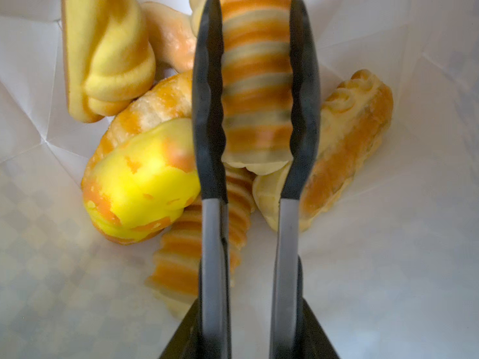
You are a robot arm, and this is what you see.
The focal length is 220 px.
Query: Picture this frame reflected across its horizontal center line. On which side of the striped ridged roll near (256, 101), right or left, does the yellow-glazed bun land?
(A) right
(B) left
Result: (B) left
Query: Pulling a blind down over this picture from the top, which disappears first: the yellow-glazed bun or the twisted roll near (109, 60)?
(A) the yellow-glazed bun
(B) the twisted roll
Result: (B) the twisted roll
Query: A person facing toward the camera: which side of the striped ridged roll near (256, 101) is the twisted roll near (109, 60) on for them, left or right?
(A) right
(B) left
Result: (A) right
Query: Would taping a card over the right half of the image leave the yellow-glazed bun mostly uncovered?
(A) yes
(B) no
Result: (A) yes
